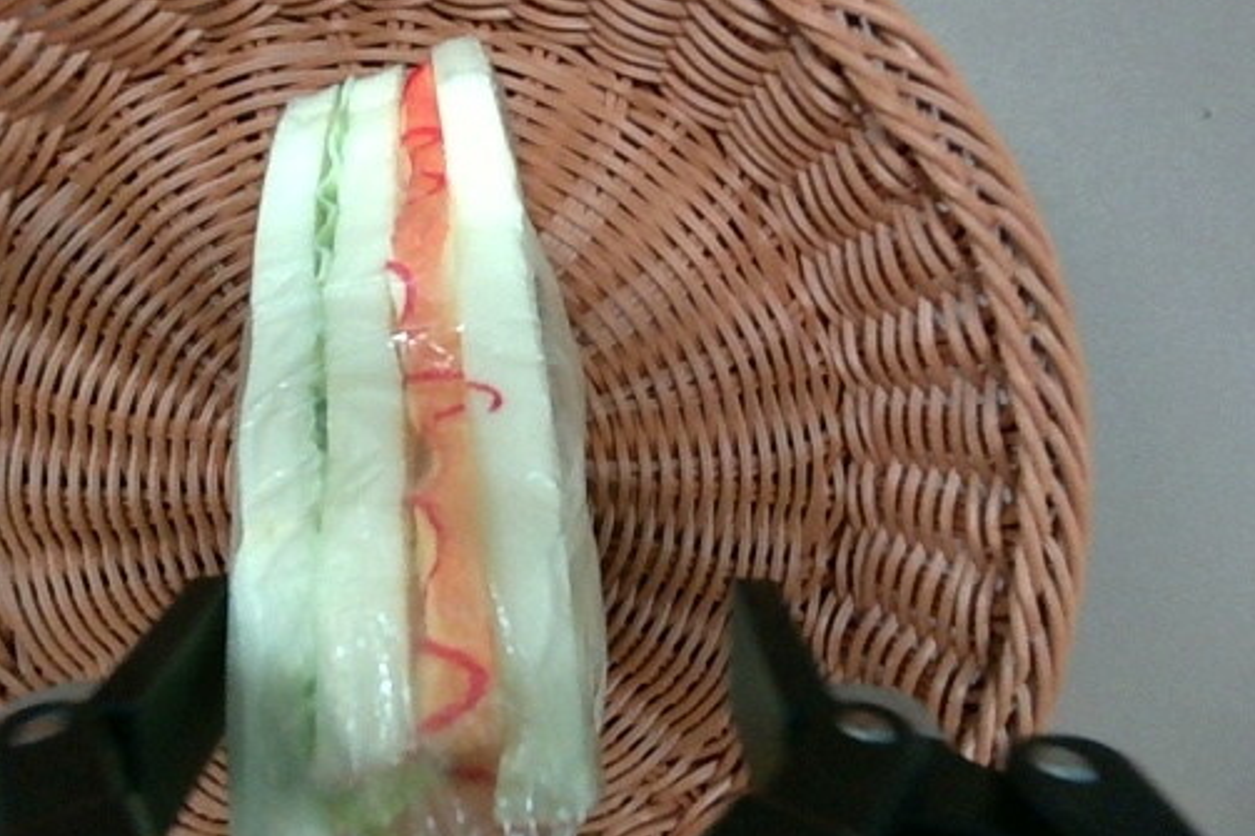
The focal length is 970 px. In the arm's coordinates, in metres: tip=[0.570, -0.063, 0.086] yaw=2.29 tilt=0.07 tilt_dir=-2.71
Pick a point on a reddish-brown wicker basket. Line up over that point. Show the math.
Reddish-brown wicker basket: at (16, 111)
Spot straight below the gripper: (491, 607)
Gap right in the image ≈ -0.107 m
Gap up in the image ≈ 0.089 m
Image right, in the arm's axes = (cos(yaw), sin(yaw)) = (cos(2.29), sin(2.29)) = (-0.659, 0.752)
Image up, in the arm's axes = (-sin(yaw), cos(yaw)) = (-0.752, -0.659)
Move = gap right × image right + gap up × image up = -0.107 × (-0.659, 0.752) + 0.089 × (-0.752, -0.659) = (0.004, -0.139) m
Goal = tip + move = (0.570, -0.063) + (0.004, -0.139) = (0.574, -0.202) m
Length of the move = √(0.004² + (-0.139)²) = 0.139 m
Lined up before moving (within 0.02 m)? 0.139 ≥ 0.02, so no
